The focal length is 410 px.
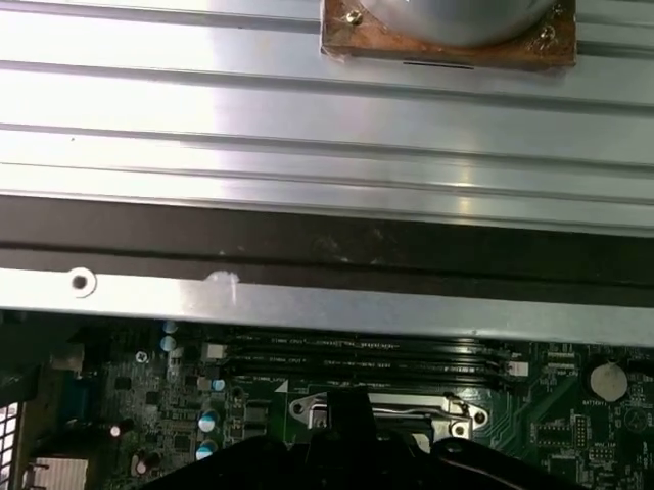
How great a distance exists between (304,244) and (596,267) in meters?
0.05

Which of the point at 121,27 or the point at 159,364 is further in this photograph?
the point at 121,27

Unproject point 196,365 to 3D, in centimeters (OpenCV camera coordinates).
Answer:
(-6.6, 6.0, 20.8)

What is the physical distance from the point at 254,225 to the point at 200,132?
0.20 meters

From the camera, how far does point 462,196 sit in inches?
9.80

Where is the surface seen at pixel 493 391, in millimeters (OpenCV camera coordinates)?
(88, 75, 211)

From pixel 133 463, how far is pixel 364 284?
0.642 ft

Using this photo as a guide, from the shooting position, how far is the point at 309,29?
9.84 inches

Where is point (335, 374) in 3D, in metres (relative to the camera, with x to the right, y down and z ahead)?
(0.006, 0.064, 0.209)

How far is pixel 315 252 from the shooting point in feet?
0.21

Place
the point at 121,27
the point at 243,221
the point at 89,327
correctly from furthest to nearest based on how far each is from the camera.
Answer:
the point at 121,27 → the point at 89,327 → the point at 243,221

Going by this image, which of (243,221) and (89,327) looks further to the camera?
(89,327)

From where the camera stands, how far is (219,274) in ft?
0.21

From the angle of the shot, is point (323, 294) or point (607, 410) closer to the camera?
point (323, 294)

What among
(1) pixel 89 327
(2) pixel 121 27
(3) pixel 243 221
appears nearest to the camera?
(3) pixel 243 221

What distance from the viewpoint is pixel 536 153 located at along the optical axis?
0.25 metres

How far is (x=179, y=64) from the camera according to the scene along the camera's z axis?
9.68 inches

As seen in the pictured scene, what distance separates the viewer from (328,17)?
0.802 feet

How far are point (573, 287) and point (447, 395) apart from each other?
0.16m

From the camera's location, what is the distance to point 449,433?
0.20 m

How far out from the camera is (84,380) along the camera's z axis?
201 mm

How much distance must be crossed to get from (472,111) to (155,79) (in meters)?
0.20
